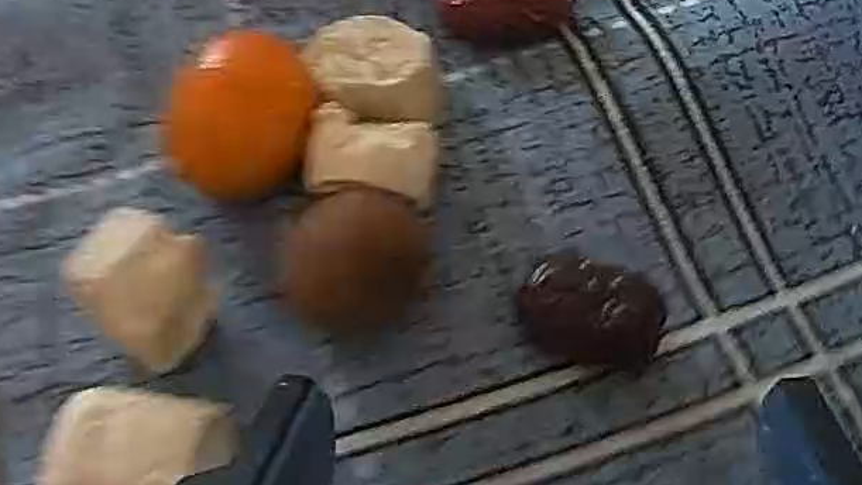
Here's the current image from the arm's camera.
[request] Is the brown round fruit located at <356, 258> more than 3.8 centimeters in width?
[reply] No
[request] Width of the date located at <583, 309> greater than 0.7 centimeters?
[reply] Yes
